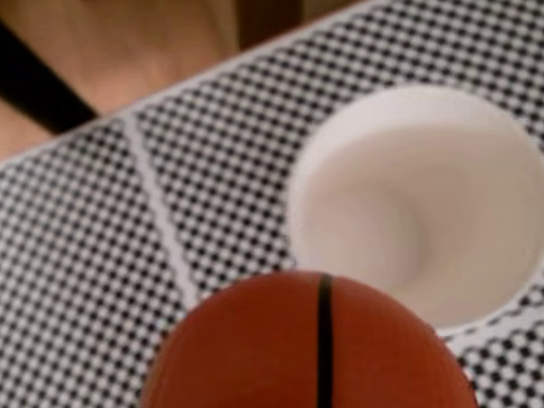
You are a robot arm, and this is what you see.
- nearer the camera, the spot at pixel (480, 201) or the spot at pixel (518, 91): the spot at pixel (480, 201)
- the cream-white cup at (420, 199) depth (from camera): 21.2 centimetres
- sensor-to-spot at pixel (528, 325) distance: 22.0 centimetres
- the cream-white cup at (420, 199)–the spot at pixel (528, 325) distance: 9.2 centimetres
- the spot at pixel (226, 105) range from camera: 25.2 centimetres
